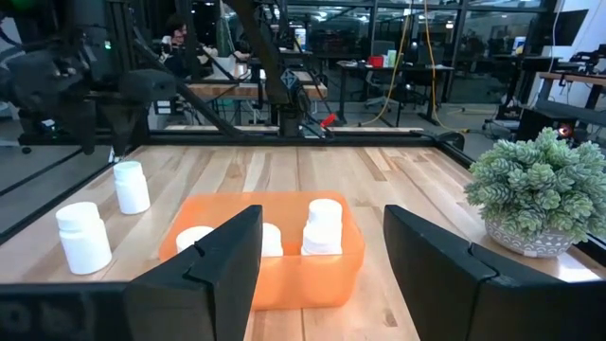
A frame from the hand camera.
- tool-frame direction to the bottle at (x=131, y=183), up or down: down
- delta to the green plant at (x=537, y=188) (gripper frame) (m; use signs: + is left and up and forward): (-0.242, -0.077, 0.202)
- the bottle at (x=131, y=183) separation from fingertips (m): 0.416
